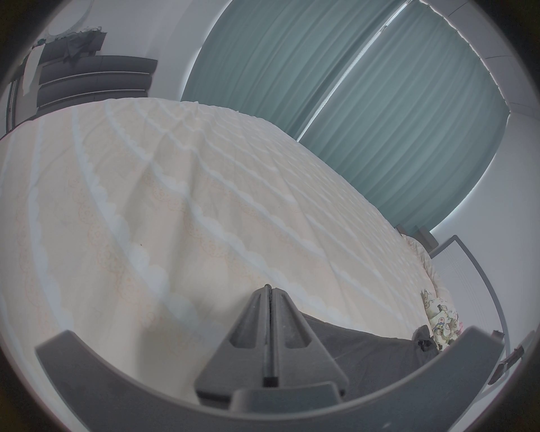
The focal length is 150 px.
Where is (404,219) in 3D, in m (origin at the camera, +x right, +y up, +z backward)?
(1.493, -0.035, -1.258)

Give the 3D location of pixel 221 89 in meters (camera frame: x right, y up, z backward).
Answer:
(-0.530, 1.408, -1.260)

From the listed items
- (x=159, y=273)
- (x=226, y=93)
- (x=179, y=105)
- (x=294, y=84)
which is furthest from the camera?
(x=226, y=93)

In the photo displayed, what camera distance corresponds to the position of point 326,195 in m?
0.420

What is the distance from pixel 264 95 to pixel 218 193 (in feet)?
4.925

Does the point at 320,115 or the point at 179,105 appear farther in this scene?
the point at 320,115

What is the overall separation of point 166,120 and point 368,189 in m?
1.585

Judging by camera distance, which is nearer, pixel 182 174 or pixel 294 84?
pixel 182 174

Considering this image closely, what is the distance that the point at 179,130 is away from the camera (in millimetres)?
241

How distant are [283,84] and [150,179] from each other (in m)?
1.521

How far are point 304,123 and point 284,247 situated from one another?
137.9 centimetres

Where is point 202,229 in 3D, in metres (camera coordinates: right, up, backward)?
(-0.065, -0.013, -0.136)

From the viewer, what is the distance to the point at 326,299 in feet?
0.512

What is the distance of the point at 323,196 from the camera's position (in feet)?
1.331

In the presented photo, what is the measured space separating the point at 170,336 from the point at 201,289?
4.1 cm

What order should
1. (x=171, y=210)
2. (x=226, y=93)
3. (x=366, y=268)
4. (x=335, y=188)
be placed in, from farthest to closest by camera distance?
(x=226, y=93) → (x=335, y=188) → (x=366, y=268) → (x=171, y=210)

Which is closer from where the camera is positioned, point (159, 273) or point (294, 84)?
point (159, 273)

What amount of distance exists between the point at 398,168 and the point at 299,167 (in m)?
1.284

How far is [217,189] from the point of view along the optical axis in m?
0.187

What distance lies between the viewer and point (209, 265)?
0.380 ft

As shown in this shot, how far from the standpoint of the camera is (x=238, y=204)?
190mm

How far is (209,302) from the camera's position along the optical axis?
0.316ft

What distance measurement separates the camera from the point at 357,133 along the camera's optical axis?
1.063m
